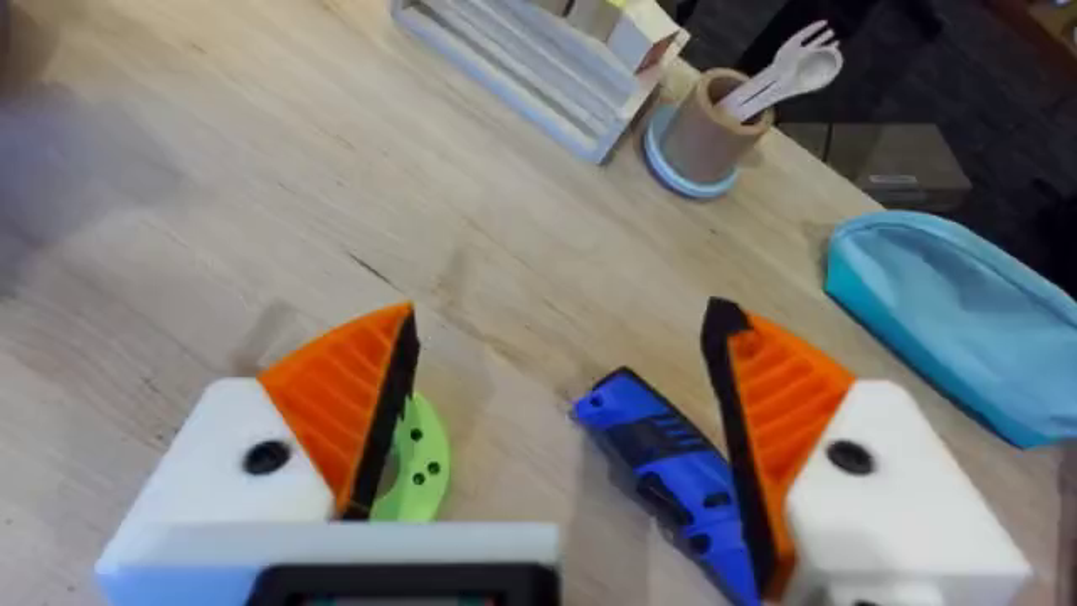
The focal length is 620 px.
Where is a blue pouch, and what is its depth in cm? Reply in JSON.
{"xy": [960, 320], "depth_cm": 43.2}
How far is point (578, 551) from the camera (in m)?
0.336
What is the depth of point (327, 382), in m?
0.143
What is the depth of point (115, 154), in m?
0.334
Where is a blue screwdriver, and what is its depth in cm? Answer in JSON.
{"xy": [663, 463], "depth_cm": 31.7}
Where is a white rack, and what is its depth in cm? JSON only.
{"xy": [524, 68], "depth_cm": 43.1}
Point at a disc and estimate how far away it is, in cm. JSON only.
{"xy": [409, 463], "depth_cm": 30.4}
